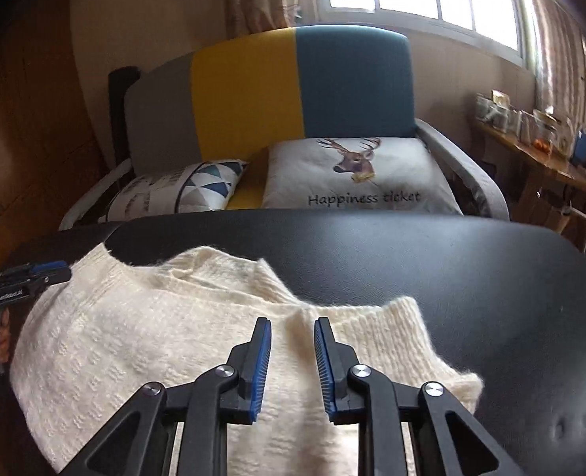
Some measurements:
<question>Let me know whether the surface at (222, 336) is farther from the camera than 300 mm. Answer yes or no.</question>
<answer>No.</answer>
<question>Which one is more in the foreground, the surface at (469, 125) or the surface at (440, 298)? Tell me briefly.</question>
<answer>The surface at (440, 298) sits closer.</answer>
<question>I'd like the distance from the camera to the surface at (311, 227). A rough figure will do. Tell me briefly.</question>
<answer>Close to 311 mm.</answer>
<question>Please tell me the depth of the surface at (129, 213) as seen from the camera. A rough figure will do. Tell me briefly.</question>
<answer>637 mm from the camera.</answer>
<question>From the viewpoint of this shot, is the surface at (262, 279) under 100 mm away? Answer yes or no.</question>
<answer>No.</answer>
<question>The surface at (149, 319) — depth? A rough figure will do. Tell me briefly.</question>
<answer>187 mm or so.</answer>
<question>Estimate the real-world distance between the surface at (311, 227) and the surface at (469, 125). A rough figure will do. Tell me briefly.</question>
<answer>Estimated: 1094 mm.</answer>
